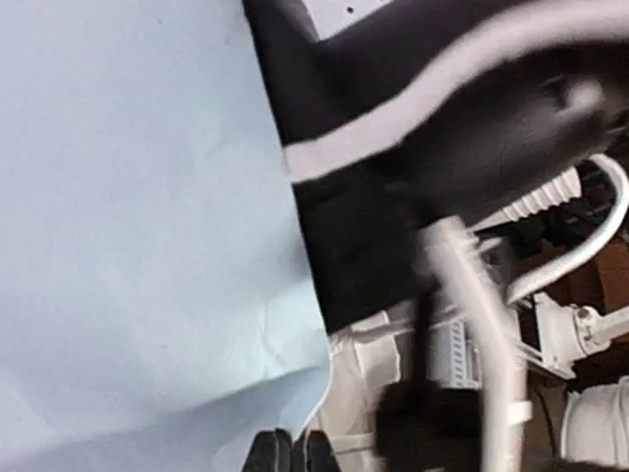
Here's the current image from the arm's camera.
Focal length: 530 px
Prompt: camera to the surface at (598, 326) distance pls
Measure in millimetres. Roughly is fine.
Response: 871

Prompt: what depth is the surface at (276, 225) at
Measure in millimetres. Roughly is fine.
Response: 103

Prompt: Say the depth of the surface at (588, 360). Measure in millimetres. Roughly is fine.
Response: 961

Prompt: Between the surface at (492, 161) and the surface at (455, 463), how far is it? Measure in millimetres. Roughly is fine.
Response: 64

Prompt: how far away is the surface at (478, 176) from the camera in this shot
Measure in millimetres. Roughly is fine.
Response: 98

